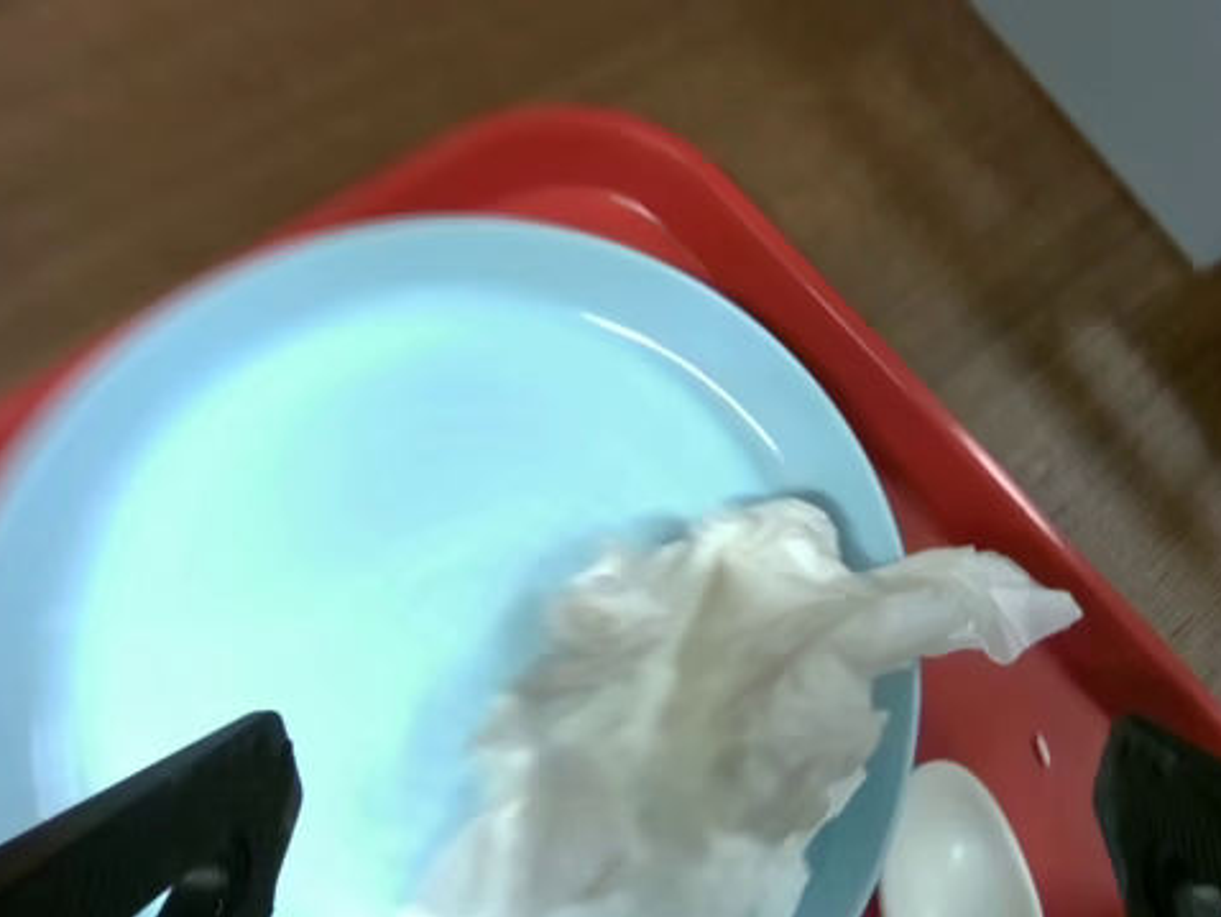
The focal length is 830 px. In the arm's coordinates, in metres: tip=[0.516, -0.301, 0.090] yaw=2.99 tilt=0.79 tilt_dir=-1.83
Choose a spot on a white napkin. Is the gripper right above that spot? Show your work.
White napkin: pixel (678, 742)
Going straight down, the gripper lands at: (666, 752)
Gap right in the picture ≈ 0.003 m
Gap up in the picture ≈ 0.002 m
Picture right, in the arm's axes = (cos(yaw), sin(yaw)) = (cos(2.99), sin(2.99)) = (-0.989, 0.151)
Picture up, in the arm's axes = (-sin(yaw), cos(yaw)) = (-0.151, -0.989)
Move = gap right × picture right + gap up × picture up = 0.003 × (-0.989, 0.151) + 0.002 × (-0.151, -0.989) = (-0.003, -0.002) m
Target = tip + move = (0.516, -0.301) + (-0.003, -0.002) = (0.513, -0.303) m
Distance to move = √((-0.003)² + (-0.002)²) = 0.004 m
Lined up (within 0.02 m)? 0.004 < 0.02, so yes
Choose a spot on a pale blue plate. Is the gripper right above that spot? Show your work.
Pale blue plate: pixel (443, 399)
Going straight down, the gripper lands at: (666, 752)
Gap right in the picture ≈ -0.050 m
Gap up in the picture ≈ 0.075 m
Picture right, in the arm's axes = (cos(yaw), sin(yaw)) = (cos(2.99), sin(2.99)) = (-0.989, 0.151)
Picture up, in the arm's axes = (-sin(yaw), cos(yaw)) = (-0.151, -0.989)
Move = gap right × picture right + gap up × picture up = -0.050 × (-0.989, 0.151) + 0.075 × (-0.151, -0.989) = (0.038, -0.082) m
Target = tip + move = (0.516, -0.301) + (0.038, -0.082) = (0.554, -0.383) m
Distance to move = √(0.038² + (-0.082)²) = 0.090 m
Lined up (within 0.02 m)? 0.090 ≥ 0.02, so no
